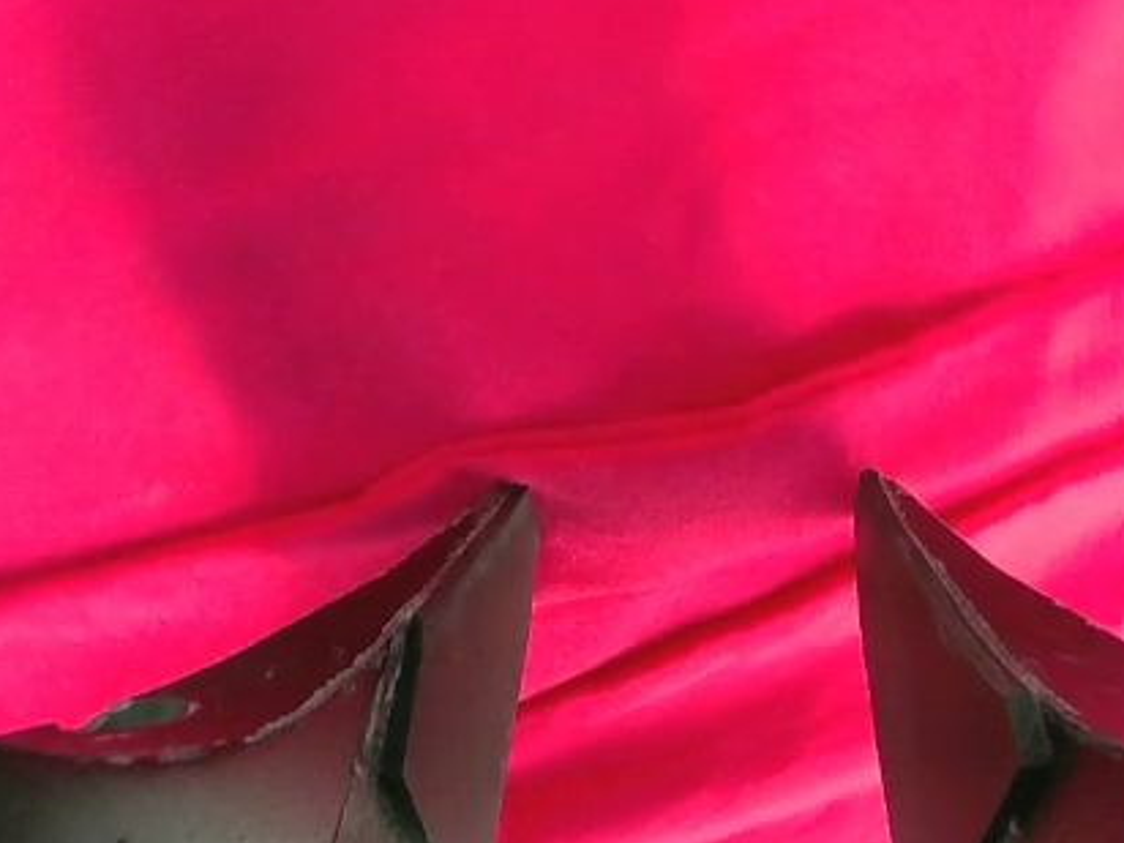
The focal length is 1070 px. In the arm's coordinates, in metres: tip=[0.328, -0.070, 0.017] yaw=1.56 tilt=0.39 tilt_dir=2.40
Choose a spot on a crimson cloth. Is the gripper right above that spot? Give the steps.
Crimson cloth: pixel (675, 124)
Going straight down, the gripper lands at: (687, 500)
Offset right in the image: about -0.001 m
Offset up in the image: about 0.054 m
Image right, in the arm's axes = (cos(yaw), sin(yaw)) = (cos(1.56), sin(1.56)) = (0.011, 1.000)
Image up, in the arm's axes = (-sin(yaw), cos(yaw)) = (-1.000, 0.011)
Move = offset right * image right + offset up * image up = -0.001 * (0.011, 1.000) + 0.054 * (-1.000, 0.011) = (-0.054, 0.000) m
Goal = tip + move = (0.328, -0.070) + (-0.054, 0.000) = (0.274, -0.070) m
Length of the move = sqrt((-0.054)^2 + 0.000^2) = 0.054 m
Lined up (within 0.02 m)? 0.054 >= 0.02, so no
